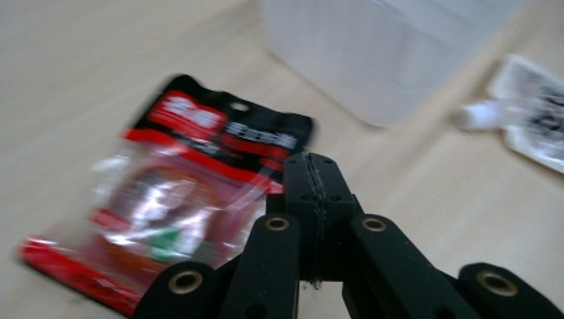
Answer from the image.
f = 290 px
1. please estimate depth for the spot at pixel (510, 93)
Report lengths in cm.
21.6 cm.
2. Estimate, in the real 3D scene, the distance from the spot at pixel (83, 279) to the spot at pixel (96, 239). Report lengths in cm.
2.3 cm.
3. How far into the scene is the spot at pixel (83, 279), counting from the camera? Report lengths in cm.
15.1 cm.
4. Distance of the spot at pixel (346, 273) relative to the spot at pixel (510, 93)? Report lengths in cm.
22.4 cm.
